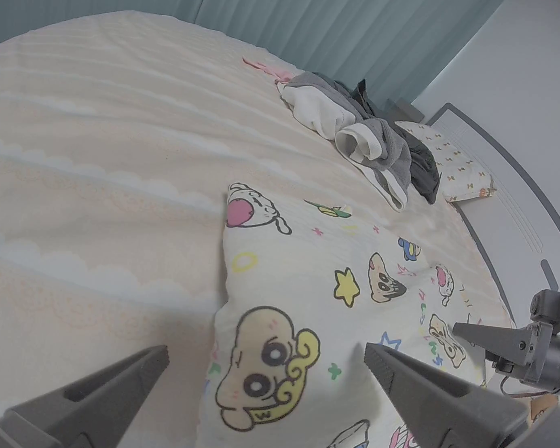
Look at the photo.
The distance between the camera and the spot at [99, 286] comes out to eight centimetres.
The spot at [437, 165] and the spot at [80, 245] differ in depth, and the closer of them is the spot at [80, 245].
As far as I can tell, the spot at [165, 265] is eleven centimetres from the camera.
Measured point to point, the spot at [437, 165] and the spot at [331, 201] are one hundred three centimetres apart.
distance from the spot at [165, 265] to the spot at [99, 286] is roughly four centimetres
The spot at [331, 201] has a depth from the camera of twenty-five centimetres.
